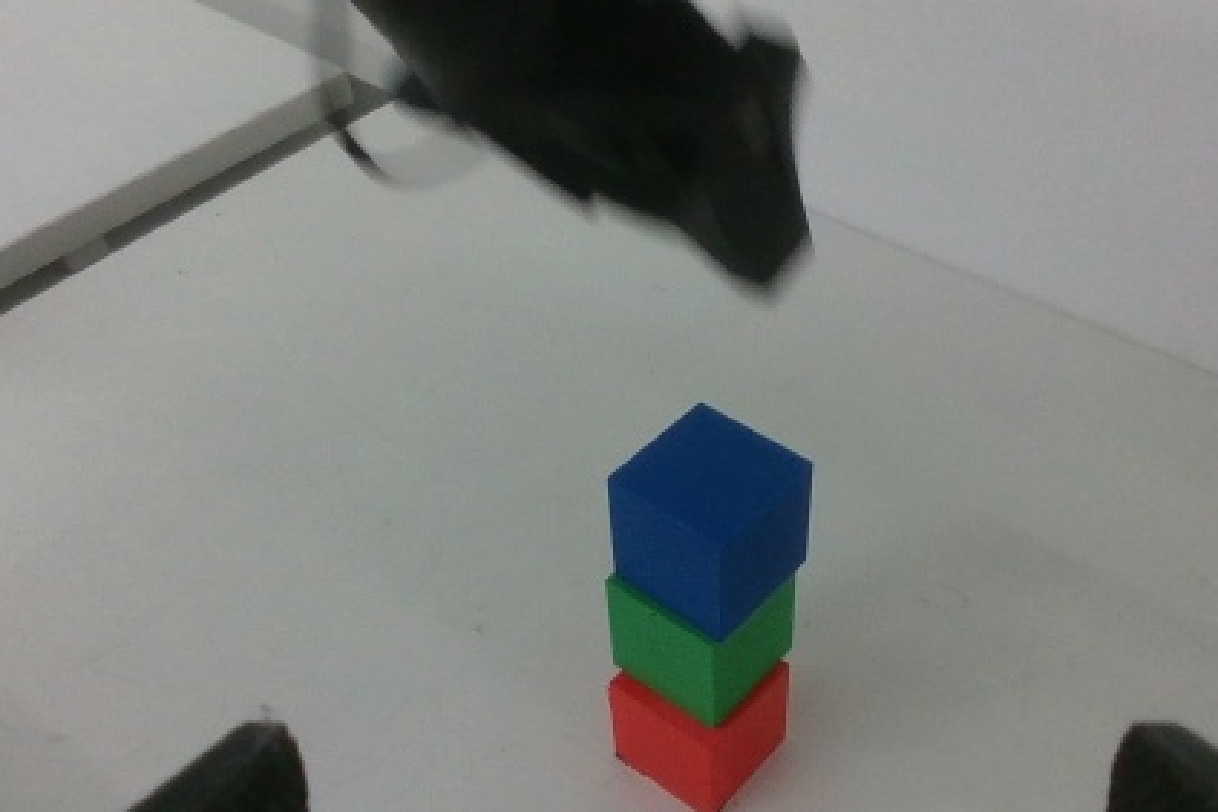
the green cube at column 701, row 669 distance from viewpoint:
45.2 centimetres
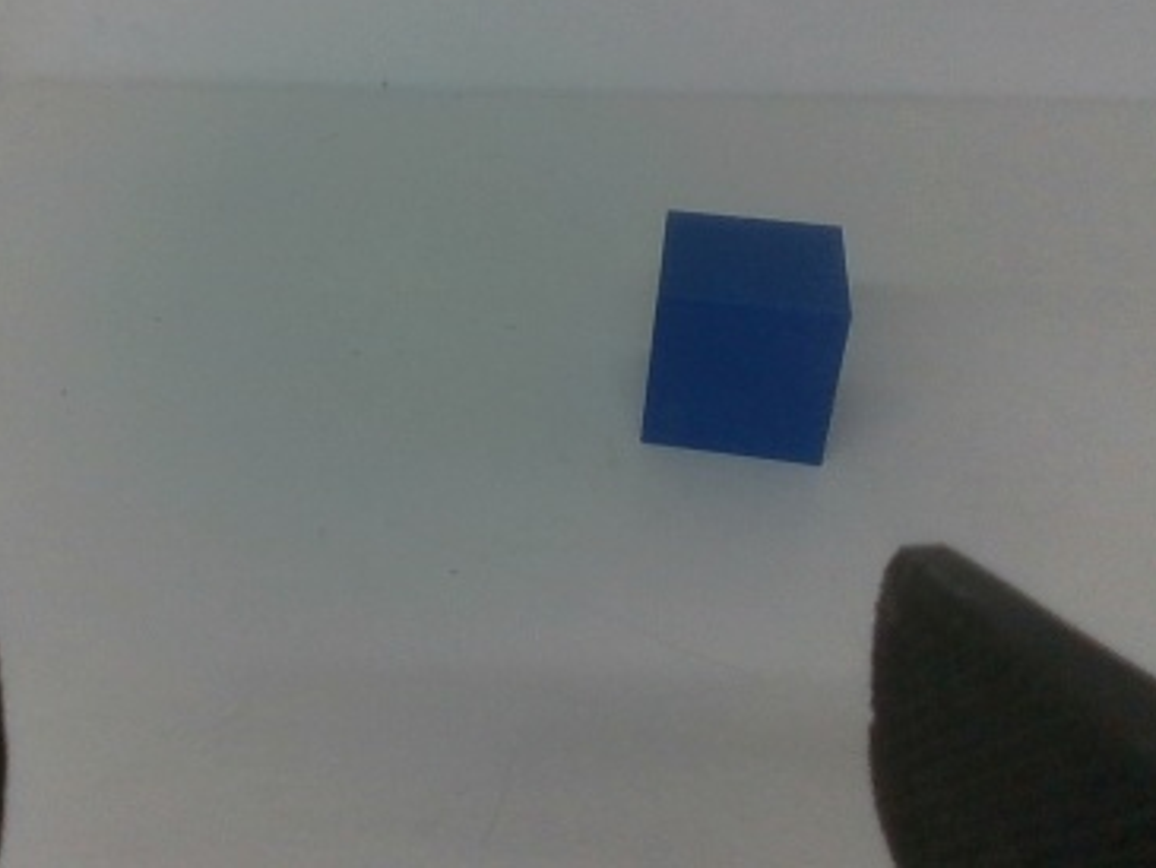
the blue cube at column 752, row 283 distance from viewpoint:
38.8 centimetres
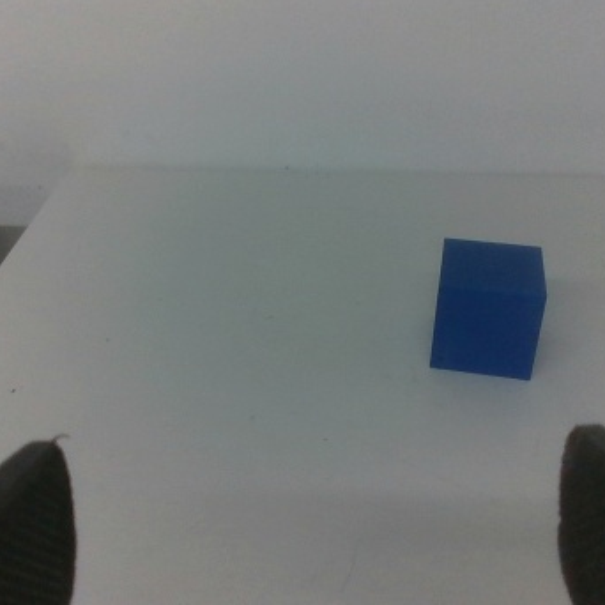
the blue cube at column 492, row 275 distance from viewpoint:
38.9 centimetres
